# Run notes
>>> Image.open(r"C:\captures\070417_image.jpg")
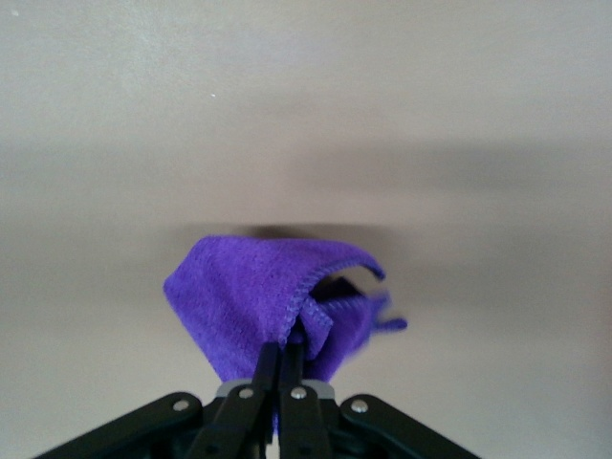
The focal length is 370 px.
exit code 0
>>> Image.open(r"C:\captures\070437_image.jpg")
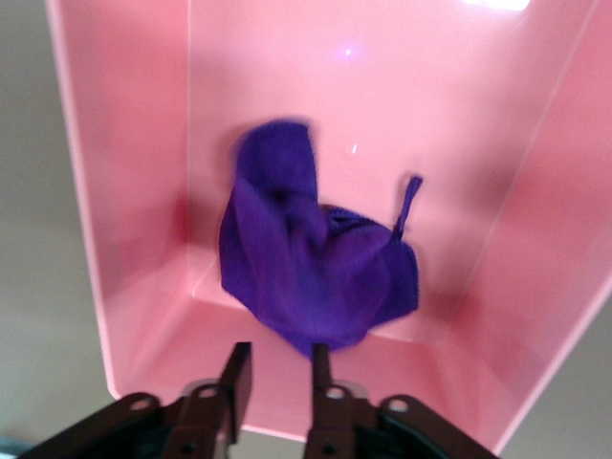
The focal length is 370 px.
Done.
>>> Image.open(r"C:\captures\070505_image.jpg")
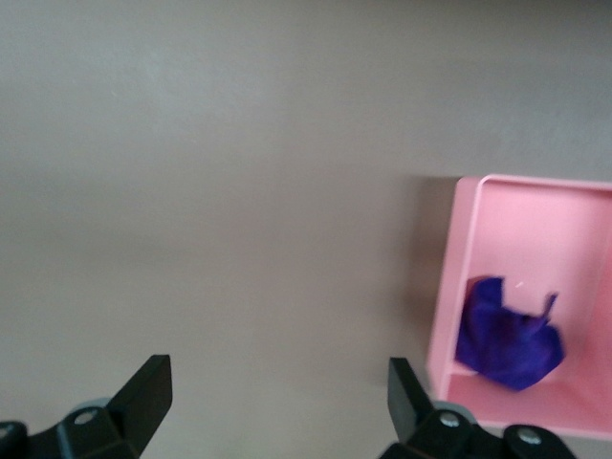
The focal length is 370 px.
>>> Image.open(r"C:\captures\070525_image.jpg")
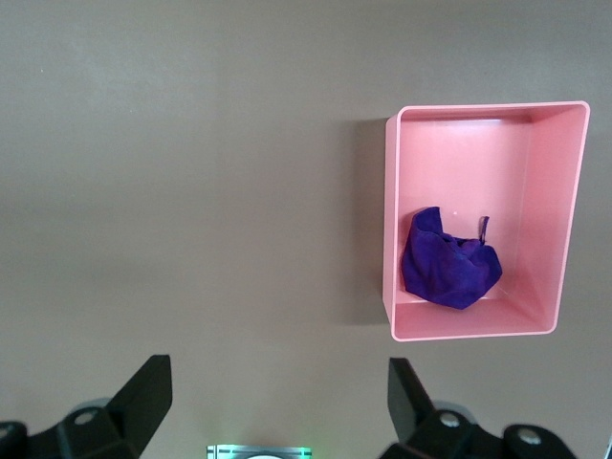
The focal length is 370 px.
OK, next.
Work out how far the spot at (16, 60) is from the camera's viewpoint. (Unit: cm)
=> 51.0
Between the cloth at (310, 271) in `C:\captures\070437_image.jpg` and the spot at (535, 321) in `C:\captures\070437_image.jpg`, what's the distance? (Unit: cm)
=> 12.5
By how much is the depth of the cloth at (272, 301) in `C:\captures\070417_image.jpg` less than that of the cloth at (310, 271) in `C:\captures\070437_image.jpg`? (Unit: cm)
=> 5.5
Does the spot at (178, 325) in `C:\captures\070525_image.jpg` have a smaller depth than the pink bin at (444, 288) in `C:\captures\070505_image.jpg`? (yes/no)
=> No.
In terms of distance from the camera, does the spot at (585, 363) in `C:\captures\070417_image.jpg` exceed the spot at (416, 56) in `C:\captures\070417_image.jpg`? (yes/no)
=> Yes.
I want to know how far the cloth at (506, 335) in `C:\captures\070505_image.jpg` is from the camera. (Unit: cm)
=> 49.5
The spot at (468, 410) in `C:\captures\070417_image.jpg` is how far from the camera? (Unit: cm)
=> 31.4
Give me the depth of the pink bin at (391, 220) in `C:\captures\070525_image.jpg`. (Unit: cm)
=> 52.1
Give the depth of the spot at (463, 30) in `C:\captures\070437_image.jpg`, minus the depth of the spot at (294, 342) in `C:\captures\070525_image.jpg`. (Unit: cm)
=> -42.7
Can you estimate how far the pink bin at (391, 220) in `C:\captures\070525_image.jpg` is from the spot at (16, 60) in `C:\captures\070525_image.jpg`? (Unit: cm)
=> 56.7
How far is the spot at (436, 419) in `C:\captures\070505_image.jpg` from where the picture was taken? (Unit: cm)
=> 10.5
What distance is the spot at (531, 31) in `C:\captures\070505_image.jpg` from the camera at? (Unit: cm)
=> 46.5
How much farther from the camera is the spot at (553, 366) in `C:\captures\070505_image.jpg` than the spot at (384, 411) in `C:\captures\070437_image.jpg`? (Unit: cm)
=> 41.8
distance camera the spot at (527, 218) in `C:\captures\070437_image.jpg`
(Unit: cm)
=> 22.3
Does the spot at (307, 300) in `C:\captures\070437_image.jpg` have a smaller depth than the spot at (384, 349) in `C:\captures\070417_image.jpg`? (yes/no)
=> Yes.
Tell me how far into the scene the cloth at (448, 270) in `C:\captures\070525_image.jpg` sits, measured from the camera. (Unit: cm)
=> 54.4
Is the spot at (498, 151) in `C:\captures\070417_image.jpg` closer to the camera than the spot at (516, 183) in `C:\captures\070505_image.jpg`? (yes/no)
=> Yes.
